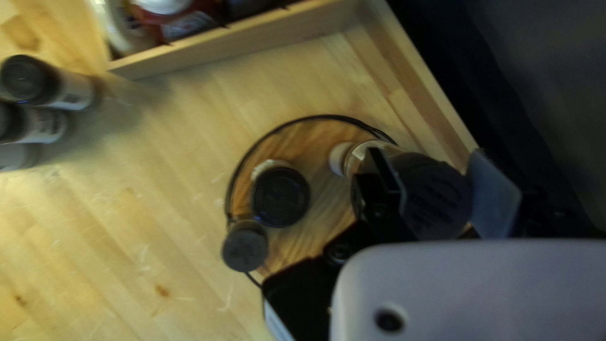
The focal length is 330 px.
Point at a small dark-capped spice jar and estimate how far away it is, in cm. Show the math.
Location: (38, 84)
Edges: (42, 106), (52, 66)
Size in pixels = √((52 − 42)² + (106 − 66)²) = 41 px
Physical size ≈ 3.9 cm
Depth = focal length × physical size ÷ size in pixels = 330 × 3.9 ÷ 41 = 31.4 cm
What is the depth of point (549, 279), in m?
0.07
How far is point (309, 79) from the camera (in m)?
0.43
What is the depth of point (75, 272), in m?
0.42
